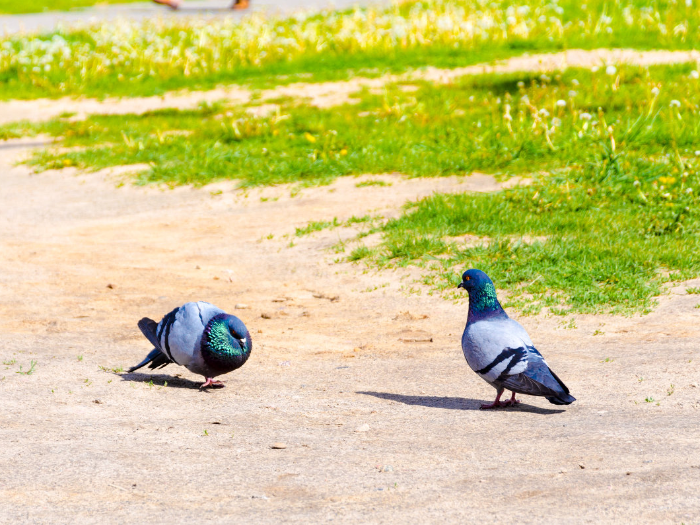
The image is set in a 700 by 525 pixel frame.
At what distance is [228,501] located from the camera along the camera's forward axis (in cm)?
677

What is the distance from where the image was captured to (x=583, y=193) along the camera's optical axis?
1723 centimetres

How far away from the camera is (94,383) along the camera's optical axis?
9860 millimetres

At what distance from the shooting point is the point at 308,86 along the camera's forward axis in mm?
29766

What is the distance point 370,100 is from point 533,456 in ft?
64.5

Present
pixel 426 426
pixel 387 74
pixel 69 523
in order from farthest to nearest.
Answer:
pixel 387 74 → pixel 426 426 → pixel 69 523

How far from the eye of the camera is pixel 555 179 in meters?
18.0

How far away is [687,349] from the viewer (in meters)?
10.8

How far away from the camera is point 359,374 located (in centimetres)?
1080

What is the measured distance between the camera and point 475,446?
26.2 ft

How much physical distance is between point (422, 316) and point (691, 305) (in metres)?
2.12

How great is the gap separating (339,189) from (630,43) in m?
12.0

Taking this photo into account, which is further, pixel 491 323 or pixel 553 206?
pixel 553 206

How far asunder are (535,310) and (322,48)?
861 inches

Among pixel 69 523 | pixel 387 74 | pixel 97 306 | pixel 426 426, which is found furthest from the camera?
pixel 387 74

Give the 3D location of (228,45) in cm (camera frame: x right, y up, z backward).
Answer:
(-259, 461, -3500)

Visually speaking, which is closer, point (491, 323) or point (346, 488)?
point (346, 488)

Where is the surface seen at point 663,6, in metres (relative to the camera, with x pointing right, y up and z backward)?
(6.57, 5.36, -34.43)

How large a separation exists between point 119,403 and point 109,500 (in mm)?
2565

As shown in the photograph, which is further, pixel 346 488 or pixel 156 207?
pixel 156 207

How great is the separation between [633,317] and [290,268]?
4198mm

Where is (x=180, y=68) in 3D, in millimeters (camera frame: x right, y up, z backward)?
(-3418, 3917, -33158)

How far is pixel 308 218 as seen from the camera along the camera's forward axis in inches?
709
